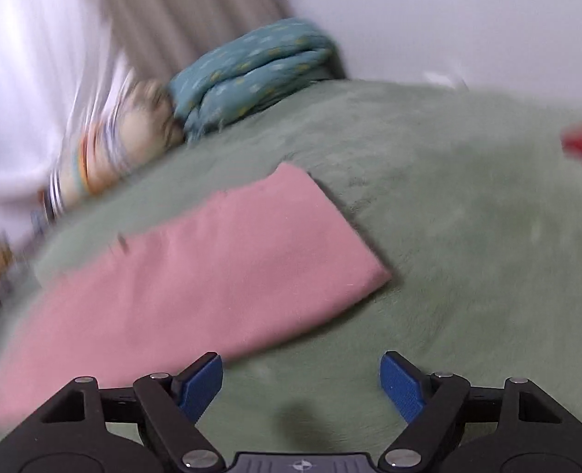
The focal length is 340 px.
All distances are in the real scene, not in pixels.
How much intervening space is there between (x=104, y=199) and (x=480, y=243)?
1.432 meters

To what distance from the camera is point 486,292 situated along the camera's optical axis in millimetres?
185

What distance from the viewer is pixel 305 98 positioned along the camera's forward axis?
44.14 inches

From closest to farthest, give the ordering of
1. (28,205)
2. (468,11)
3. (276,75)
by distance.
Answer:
(468,11)
(276,75)
(28,205)

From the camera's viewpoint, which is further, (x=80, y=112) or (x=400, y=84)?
(x=80, y=112)

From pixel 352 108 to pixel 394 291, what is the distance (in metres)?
0.585

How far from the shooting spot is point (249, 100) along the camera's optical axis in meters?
1.249

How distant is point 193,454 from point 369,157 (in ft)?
1.373

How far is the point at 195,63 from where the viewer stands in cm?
145.8

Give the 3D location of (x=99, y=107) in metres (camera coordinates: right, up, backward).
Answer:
(-1.039, 0.733, -1.570)

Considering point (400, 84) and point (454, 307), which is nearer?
point (454, 307)

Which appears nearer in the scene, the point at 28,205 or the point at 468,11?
the point at 468,11

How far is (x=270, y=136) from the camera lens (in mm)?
785

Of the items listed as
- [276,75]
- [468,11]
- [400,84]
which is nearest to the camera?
[468,11]

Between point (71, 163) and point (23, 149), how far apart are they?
0.670 m

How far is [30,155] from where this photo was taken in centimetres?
161.0

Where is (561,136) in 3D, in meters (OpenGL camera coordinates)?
(0.280, 0.116, -0.265)

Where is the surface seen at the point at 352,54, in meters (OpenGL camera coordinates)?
(0.212, 0.661, -1.093)

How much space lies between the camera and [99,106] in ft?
5.146

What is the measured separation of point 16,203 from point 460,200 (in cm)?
246.0

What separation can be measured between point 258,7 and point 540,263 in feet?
6.134

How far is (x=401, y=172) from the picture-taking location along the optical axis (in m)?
0.354

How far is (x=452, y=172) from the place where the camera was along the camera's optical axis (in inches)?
12.14
